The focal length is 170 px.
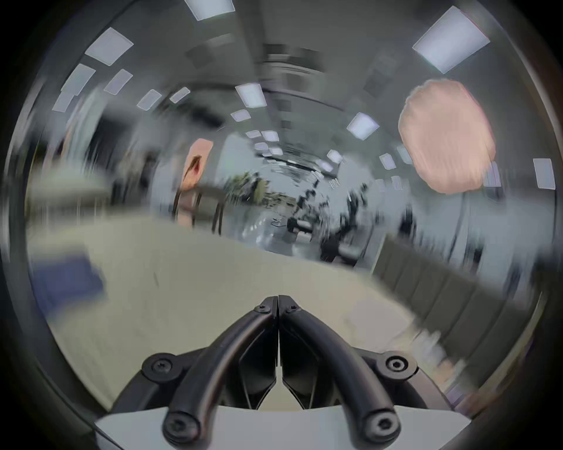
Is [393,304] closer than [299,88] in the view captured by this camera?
Yes

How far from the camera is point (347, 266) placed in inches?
104.20

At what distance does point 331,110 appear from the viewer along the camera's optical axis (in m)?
6.082

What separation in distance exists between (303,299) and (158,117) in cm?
904.5

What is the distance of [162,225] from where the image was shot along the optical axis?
1.062 m

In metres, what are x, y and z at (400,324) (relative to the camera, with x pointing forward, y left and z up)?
(0.459, -0.456, -0.380)

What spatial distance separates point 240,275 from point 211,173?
7.562 meters

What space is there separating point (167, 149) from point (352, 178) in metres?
8.404

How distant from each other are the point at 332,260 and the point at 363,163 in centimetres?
488.5

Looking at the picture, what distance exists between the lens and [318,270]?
3.277 feet

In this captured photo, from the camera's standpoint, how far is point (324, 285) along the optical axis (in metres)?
0.817

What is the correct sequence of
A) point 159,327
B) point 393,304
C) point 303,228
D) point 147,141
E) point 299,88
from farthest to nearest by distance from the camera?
1. point 147,141
2. point 303,228
3. point 299,88
4. point 393,304
5. point 159,327

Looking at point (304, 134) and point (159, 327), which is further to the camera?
point (304, 134)

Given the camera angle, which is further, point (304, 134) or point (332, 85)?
point (304, 134)

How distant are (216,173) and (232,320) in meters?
7.742

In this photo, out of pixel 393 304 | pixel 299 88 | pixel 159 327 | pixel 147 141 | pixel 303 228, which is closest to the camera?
pixel 159 327

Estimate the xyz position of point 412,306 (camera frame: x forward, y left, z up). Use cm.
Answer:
(61.9, -67.4, -42.1)

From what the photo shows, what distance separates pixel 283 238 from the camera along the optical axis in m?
3.627

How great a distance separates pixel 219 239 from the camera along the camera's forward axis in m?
1.121

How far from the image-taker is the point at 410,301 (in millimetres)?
648

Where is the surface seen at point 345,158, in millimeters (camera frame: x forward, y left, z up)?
(5860, -2499, 2603)

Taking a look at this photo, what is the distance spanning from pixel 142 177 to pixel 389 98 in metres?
7.023

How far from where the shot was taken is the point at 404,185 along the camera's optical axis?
90.80 inches
